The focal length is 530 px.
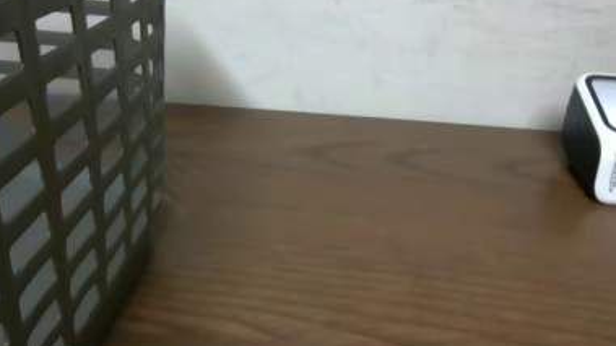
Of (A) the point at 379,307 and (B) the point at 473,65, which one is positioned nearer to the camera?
(A) the point at 379,307

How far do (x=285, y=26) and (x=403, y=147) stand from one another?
18.3 cm

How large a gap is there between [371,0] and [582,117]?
24.5 cm

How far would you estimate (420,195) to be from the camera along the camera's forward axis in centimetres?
46.6

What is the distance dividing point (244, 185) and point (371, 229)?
12.3 centimetres

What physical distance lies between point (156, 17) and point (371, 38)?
0.322 metres

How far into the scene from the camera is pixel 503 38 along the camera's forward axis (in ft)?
1.846

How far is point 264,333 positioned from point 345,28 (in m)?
0.366

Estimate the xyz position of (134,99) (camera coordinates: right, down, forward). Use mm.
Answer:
(-91, -38, 290)

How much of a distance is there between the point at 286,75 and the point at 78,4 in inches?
15.73

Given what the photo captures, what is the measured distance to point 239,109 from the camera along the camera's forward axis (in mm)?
618

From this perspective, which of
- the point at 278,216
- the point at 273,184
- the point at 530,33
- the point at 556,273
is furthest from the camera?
the point at 530,33

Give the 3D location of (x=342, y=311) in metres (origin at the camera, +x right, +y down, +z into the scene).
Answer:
(0.022, 0.089, 0.338)

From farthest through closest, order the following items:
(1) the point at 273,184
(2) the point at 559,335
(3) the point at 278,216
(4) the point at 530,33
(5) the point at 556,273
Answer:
(4) the point at 530,33
(1) the point at 273,184
(3) the point at 278,216
(5) the point at 556,273
(2) the point at 559,335

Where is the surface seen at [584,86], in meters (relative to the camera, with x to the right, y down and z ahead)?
(0.268, -0.084, 0.492)

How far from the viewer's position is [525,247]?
0.401m

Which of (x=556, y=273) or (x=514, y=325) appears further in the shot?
(x=556, y=273)

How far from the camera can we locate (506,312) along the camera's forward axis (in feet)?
1.110

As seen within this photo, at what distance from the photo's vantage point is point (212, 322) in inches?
12.85

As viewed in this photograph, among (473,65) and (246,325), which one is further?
(473,65)

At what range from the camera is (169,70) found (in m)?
0.618

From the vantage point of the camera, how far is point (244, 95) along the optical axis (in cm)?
62.3

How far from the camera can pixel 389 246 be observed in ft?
1.309
